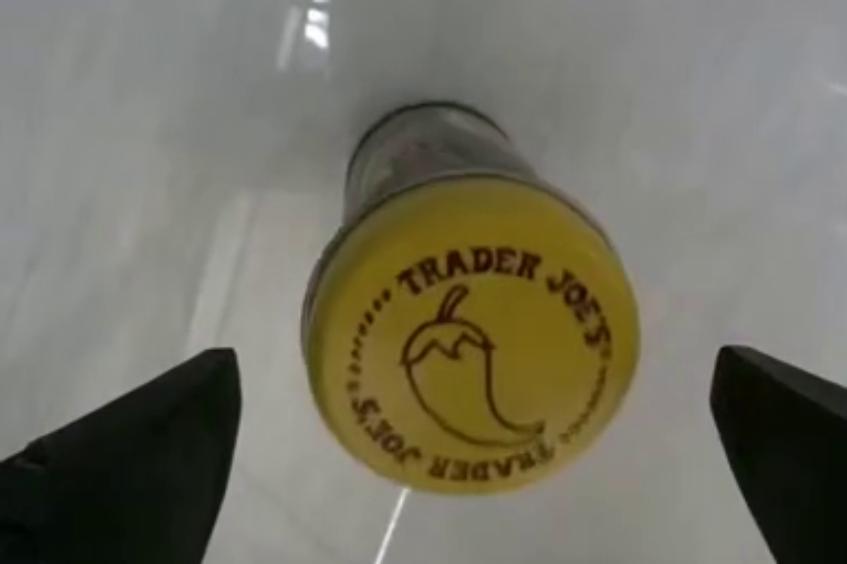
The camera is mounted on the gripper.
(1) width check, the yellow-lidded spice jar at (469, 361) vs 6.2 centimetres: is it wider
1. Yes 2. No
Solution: 2
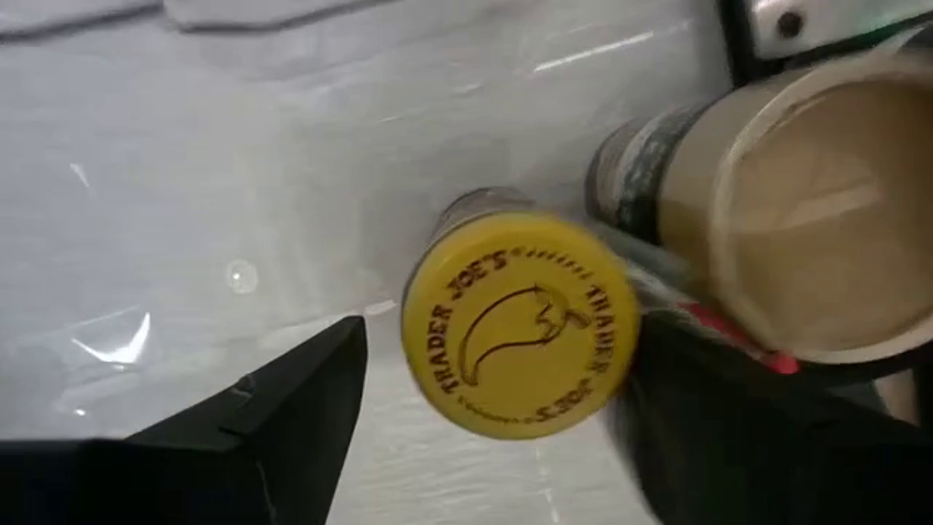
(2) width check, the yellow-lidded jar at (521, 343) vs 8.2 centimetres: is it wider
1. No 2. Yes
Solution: 1
